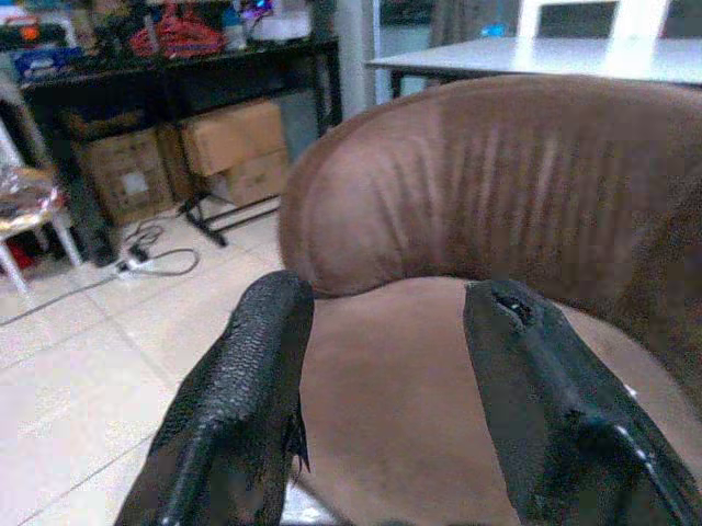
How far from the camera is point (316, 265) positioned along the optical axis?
2.741ft

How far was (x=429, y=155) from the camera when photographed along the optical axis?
0.860 m

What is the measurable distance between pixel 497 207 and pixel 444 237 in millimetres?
115

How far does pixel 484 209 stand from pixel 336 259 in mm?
294

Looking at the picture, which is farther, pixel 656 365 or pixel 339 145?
pixel 339 145

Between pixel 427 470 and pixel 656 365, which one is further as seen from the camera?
pixel 656 365

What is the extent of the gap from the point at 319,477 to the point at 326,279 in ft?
1.205

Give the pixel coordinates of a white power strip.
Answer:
(134, 264)

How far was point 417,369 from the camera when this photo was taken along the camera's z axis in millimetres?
659

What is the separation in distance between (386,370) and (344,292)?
0.243 metres

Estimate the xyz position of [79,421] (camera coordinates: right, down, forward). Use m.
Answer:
(-0.711, 0.414, 1.148)

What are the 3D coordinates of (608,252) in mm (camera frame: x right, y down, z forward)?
(420, -15, 736)

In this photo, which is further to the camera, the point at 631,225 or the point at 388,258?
the point at 388,258

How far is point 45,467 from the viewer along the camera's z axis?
3.418 feet

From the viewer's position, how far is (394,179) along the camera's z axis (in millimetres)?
855

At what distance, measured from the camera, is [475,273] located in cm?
89.4

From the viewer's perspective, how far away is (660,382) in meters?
0.653

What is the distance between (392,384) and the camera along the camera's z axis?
641mm
